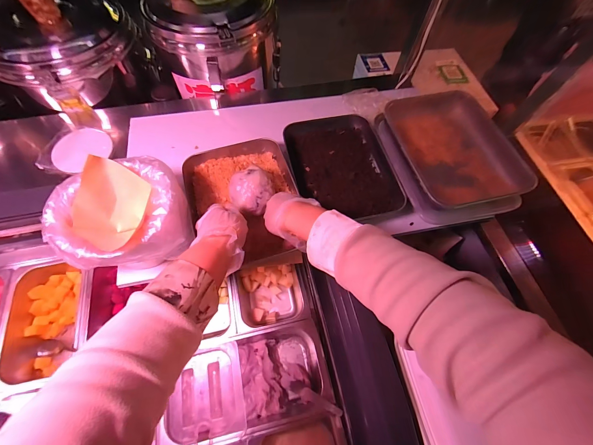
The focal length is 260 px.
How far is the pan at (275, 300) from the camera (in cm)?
66.1
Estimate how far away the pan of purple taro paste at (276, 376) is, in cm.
58.8
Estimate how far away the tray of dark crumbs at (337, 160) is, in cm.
54.7
